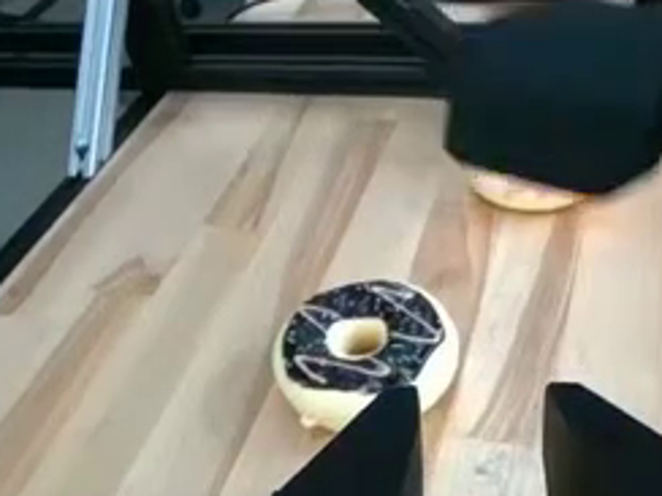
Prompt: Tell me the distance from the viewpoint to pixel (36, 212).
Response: 568 millimeters

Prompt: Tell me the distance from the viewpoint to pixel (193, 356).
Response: 445 millimeters

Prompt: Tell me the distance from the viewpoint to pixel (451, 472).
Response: 361 millimeters

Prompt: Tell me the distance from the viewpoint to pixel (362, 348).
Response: 394 millimeters

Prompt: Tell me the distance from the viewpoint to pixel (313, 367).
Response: 384 millimeters

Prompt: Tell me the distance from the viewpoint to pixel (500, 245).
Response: 470 millimeters

